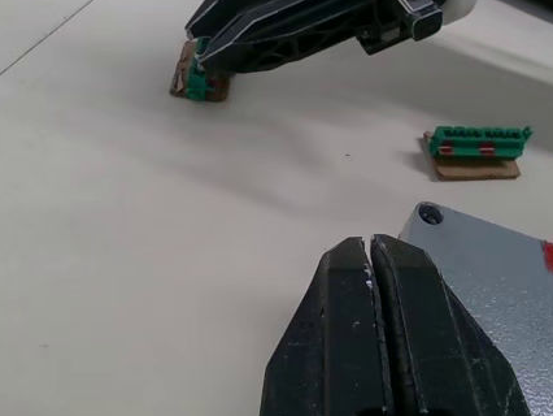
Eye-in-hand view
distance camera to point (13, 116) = 24 cm.
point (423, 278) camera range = 7 cm.
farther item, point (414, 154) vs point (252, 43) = Point (414, 154).
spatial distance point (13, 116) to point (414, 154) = 19 cm.
